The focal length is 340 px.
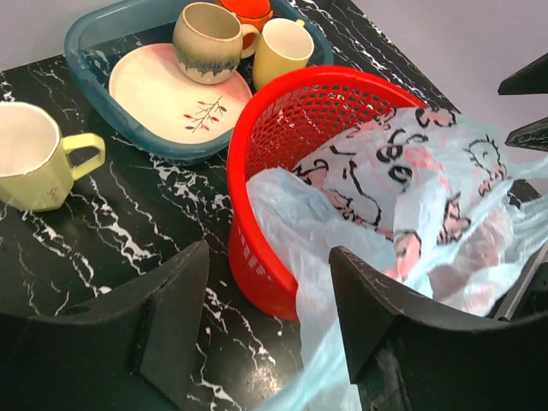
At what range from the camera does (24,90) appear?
1.466 feet

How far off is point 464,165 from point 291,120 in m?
0.17

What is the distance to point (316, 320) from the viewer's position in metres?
0.20

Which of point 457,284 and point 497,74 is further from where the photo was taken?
point 497,74

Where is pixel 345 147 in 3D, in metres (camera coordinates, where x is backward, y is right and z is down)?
(-0.331, 0.070, -0.060)

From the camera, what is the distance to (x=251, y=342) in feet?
1.34

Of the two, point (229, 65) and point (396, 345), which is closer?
point (396, 345)

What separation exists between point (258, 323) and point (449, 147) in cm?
29.5

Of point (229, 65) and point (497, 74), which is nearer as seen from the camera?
point (229, 65)

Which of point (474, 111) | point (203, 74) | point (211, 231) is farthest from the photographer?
point (474, 111)

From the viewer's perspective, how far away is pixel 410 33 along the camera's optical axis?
772 millimetres

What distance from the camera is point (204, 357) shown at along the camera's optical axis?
0.39 m

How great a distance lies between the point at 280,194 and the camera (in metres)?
0.33

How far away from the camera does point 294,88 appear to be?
30.4 cm

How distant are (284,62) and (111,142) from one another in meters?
0.27

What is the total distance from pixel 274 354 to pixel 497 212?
0.29 metres

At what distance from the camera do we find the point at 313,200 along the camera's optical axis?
1.113 feet

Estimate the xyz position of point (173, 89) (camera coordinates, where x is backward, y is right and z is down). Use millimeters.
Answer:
(-500, -153, -180)

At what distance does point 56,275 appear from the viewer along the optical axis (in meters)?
0.37

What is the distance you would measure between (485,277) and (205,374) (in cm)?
30.5

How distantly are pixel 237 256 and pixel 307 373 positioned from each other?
0.638ft

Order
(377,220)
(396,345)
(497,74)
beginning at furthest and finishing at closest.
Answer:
(497,74) → (377,220) → (396,345)

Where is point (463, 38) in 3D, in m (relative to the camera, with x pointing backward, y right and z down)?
(-0.705, 0.402, -0.362)
